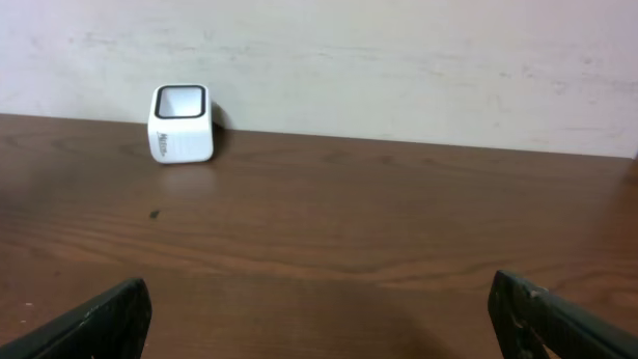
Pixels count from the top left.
Operator: What's the 3D distance the surface at (383, 177) to the surface at (400, 255), in centimeters?
Robot: 16.2 cm
Operator: At what distance from the camera does the surface at (76, 127) appear, in centimeters?
Robot: 59.3 cm
Operator: I want to know how far the surface at (181, 334) is from the camera. (Unit: centimeters)
Robot: 26.0 cm
Operator: What depth does the camera see the surface at (400, 255) at, in centimeters?
Robot: 35.2 cm
Operator: Checking: how far is the surface at (383, 177) from my camera right now, in centimeters?
Robot: 49.1 cm
Operator: Where along the depth axis is the surface at (27, 251), counting from the camera, in centimeters?
Robot: 32.6 cm
